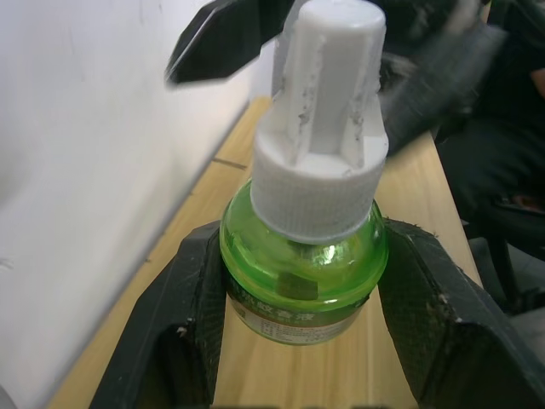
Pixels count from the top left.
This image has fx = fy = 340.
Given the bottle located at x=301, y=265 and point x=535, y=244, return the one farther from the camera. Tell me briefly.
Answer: Point x=535, y=244 is farther.
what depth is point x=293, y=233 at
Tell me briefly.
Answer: Close to 6.5 centimeters.
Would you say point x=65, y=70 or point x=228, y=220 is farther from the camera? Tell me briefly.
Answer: Point x=65, y=70 is further.
